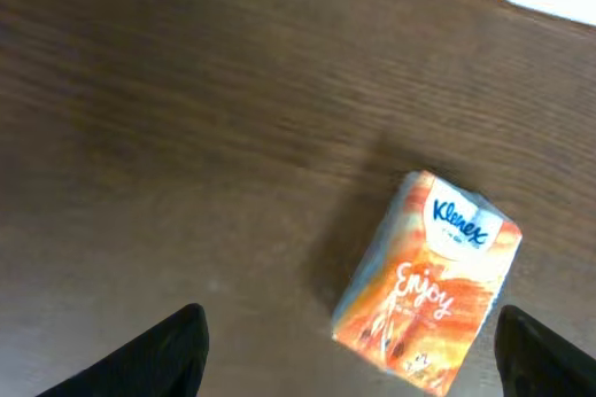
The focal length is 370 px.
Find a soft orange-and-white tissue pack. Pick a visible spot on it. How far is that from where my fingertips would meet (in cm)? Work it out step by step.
Where the fingertips would meet: at (346, 325), depth ≈ 9.5 cm
Soft orange-and-white tissue pack: at (448, 232), depth ≈ 14.1 cm
Forward = object depth - fingertip depth = 14.1 - 9.5 = 4.6 cm
Right of the fingertips ≈ 3.9 cm
Down from the fingertips ≈ -1.8 cm
Straight-line distance = √(forward² + right² + down²) = √(4.6² + 3.9² + (-1.8)²) = 6.3 cm
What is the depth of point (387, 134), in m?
0.172
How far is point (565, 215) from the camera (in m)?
0.178
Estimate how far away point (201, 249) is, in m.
0.163
